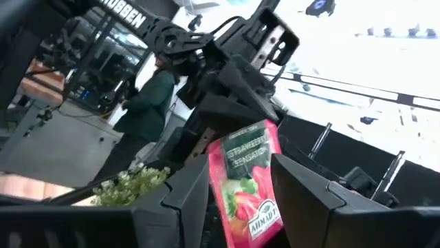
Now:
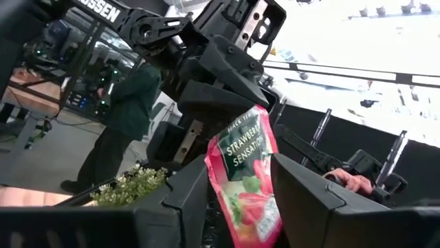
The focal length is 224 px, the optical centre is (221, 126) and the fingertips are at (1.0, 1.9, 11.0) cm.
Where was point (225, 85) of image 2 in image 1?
[240, 99]
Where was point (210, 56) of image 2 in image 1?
[229, 73]
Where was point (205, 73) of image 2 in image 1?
[222, 87]
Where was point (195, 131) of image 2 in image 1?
[207, 138]
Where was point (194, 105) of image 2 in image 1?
[210, 114]
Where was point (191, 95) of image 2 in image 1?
[208, 105]
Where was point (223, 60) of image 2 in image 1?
[240, 78]
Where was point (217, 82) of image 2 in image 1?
[232, 96]
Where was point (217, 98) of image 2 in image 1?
[232, 111]
